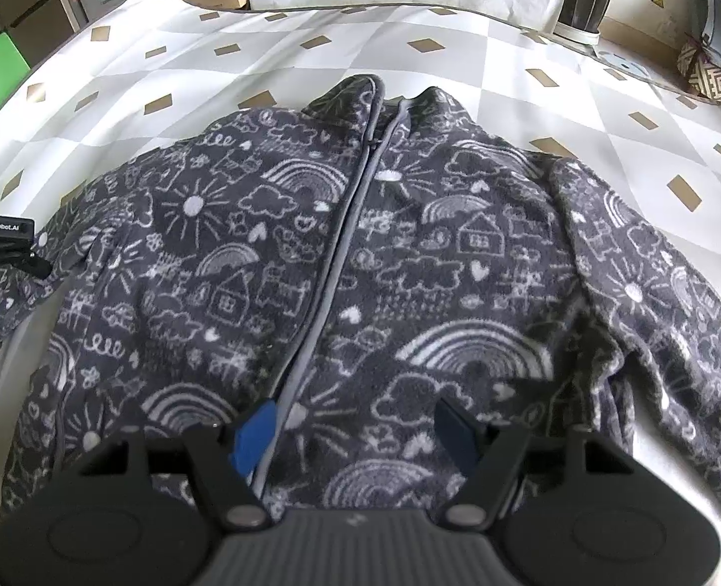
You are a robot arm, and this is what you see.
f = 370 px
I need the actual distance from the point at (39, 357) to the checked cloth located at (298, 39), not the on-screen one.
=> 0.570 metres.
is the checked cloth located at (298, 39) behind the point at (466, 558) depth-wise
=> Yes.
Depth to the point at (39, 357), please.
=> 0.214 metres.
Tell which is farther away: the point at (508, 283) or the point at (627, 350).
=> The point at (508, 283).
